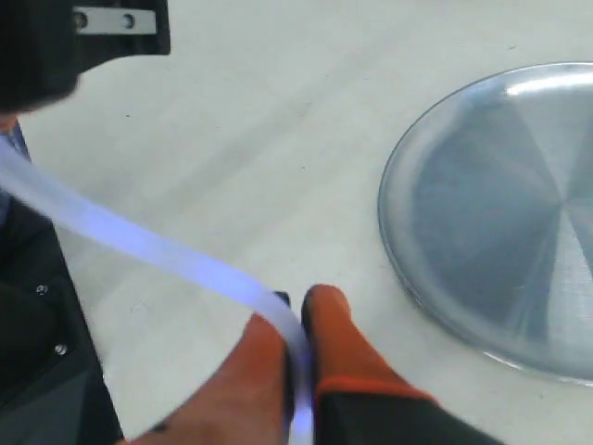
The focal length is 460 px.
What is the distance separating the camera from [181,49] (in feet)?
1.994

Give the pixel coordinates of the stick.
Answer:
(140,243)

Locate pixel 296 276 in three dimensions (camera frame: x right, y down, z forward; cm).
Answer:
(0.1, 5.9, 37.3)

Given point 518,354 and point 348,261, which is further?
point 348,261

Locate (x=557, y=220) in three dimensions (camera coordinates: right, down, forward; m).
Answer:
(0.186, 0.011, 0.327)

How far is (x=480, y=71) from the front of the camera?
1.387ft

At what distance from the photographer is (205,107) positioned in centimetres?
52.9

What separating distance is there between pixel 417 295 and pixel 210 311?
0.559ft

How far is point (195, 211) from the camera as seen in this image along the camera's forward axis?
0.450 meters

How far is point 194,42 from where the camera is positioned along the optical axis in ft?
1.992

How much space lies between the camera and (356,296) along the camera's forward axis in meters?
0.346

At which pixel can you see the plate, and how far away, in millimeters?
(491, 213), 344 millimeters

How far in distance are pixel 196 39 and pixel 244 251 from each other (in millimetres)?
342

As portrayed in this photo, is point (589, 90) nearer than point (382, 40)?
Yes

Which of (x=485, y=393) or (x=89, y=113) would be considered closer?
(x=485, y=393)

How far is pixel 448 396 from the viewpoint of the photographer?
29.1 cm

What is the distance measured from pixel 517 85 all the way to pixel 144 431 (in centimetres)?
41.1

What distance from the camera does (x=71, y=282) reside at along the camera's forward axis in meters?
0.469

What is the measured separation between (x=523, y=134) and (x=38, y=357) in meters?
0.452
